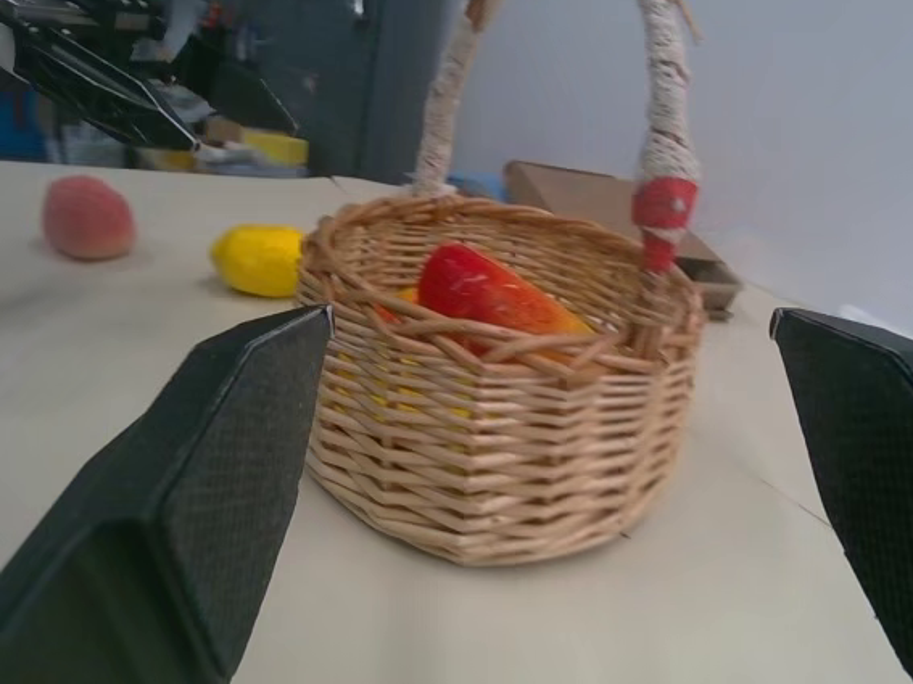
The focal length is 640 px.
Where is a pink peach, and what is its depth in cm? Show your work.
Position in the image: (87, 218)
Opposite edges: (88, 174), (88, 261)
Apparent span = 261 − 174 = 87 px
Physical span ≈ 6.3 cm
Depth = focal length × physical span / apparent span = 640 × 6.3 / 87 = 46.3 cm
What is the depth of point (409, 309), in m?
0.239
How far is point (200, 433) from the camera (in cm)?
6.0
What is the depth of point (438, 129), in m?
0.374
